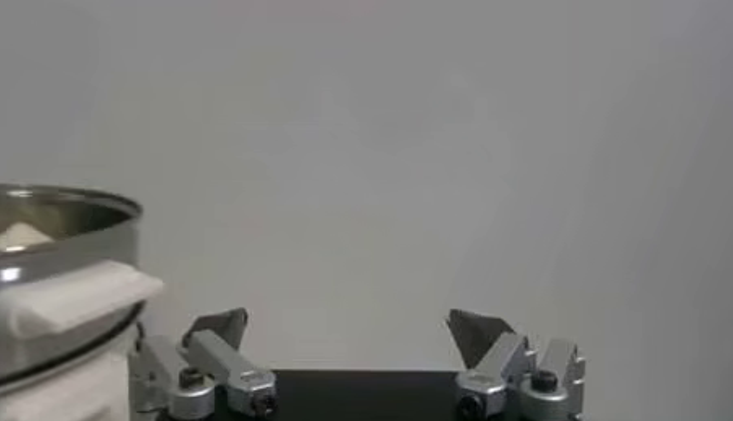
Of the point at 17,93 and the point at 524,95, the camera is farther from the point at 17,93.
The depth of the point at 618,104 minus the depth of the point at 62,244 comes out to 23 centimeters.
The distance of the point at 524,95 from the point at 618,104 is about 9 centimeters.
